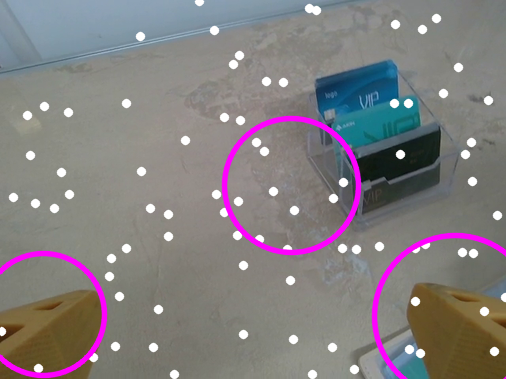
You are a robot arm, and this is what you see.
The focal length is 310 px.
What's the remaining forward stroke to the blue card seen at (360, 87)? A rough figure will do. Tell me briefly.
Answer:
228 mm in the pointing direction.
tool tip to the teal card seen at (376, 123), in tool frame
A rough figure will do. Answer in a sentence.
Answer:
112 mm to the right, 3 mm up and 207 mm forward to get there.
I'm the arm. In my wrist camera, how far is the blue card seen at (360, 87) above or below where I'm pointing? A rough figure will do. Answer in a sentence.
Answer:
Offset is 31 mm up.
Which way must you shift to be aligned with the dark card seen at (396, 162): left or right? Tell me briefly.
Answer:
Right, I think.
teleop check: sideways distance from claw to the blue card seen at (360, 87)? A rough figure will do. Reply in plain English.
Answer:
100 mm to the right to line up with the blue card seen at (360, 87).
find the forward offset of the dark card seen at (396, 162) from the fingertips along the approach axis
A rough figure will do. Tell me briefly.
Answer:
Around 177 mm forward.
